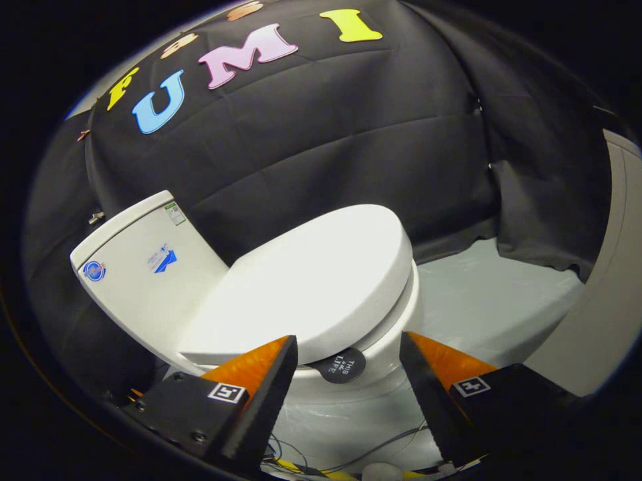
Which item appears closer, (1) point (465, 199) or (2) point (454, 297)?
(2) point (454, 297)

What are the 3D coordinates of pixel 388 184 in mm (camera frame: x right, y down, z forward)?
(223, -220, 696)

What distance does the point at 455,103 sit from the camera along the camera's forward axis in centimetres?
52.3

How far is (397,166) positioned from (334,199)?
0.25 metres

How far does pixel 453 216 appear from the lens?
74.0 centimetres

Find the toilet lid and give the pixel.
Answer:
(314, 287)

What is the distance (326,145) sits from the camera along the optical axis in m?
0.64

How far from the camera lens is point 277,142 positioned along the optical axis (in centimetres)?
64.0

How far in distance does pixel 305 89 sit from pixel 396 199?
0.54m

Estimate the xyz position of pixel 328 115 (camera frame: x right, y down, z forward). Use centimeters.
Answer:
(1.1, -45.5, 59.2)

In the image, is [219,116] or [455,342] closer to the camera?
[455,342]

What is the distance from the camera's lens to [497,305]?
0.47m

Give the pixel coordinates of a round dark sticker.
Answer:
(341,365)

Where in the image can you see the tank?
(140, 267)

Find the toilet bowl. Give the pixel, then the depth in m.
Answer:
(391, 334), 0.214 m

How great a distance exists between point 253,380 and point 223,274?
0.56 metres

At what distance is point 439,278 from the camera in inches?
27.16

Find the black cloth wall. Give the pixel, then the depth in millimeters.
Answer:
(348, 133), 622 millimeters

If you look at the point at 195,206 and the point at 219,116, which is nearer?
the point at 219,116

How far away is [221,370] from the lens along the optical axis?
0.303ft

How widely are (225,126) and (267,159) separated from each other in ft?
0.72

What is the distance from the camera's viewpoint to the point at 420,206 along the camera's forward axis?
2.383 ft
